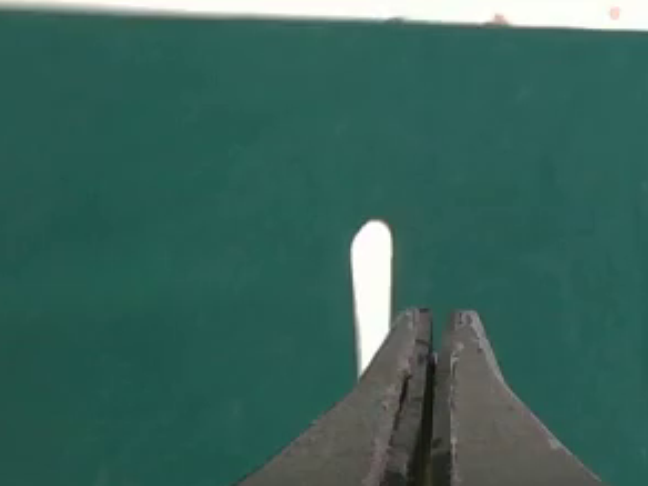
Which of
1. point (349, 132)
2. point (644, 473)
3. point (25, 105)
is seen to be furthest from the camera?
point (644, 473)

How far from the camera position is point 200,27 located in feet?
0.98

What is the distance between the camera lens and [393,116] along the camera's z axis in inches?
12.31

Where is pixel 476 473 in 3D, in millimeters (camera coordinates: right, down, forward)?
(14, 21, 80)

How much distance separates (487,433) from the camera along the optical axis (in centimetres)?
9.1

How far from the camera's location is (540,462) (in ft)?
0.27

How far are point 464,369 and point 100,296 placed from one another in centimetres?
20.2

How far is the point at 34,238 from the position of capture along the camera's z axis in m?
0.29

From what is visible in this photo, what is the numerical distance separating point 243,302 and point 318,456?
215 millimetres

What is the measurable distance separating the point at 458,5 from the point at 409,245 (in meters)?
0.09

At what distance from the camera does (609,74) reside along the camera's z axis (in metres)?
0.33

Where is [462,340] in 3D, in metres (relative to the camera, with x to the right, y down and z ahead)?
(0.020, 0.014, 0.124)

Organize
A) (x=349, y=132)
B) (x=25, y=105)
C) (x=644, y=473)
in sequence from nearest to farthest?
(x=25, y=105), (x=349, y=132), (x=644, y=473)

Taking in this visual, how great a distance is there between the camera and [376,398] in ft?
0.34

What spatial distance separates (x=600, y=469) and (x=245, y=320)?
0.15 metres

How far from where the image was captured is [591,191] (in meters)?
0.33

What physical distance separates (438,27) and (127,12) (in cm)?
10.8

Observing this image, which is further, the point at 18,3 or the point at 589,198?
the point at 589,198

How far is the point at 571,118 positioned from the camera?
0.33 meters

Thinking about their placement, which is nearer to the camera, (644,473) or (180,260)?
(180,260)

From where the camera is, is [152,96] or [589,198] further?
[589,198]

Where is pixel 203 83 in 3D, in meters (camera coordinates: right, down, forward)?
(-0.040, -0.054, 0.300)

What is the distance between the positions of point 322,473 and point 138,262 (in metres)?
0.22
